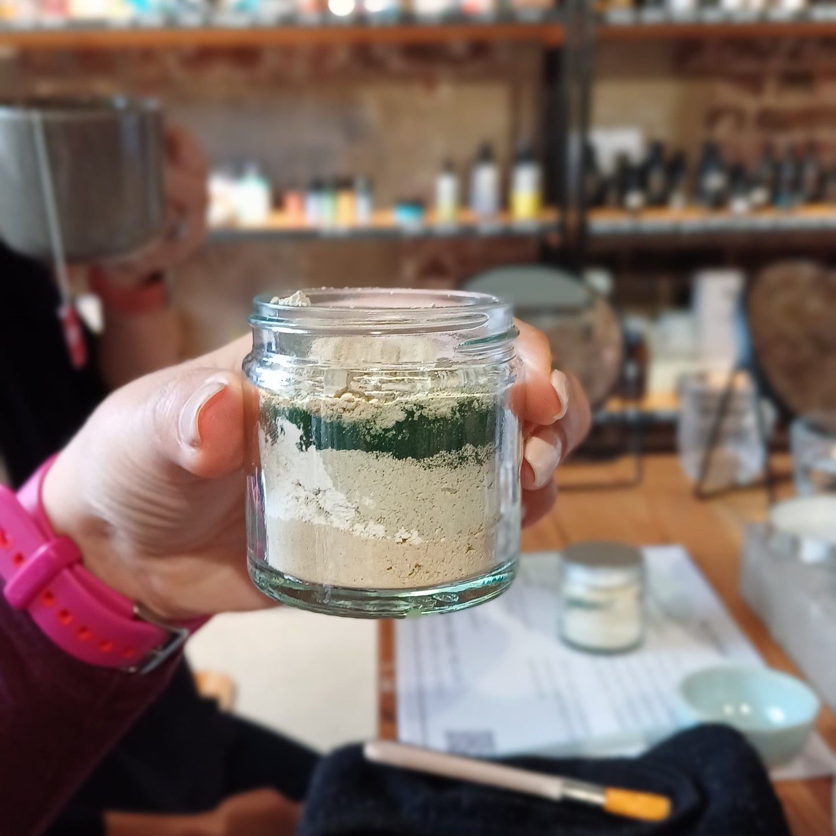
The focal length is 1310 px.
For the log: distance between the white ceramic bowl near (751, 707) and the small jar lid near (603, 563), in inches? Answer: 5.4in.
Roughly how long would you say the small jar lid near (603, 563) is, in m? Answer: 0.055m.
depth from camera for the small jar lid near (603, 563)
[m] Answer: 0.886m.
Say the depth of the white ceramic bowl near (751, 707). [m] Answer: 0.814m.
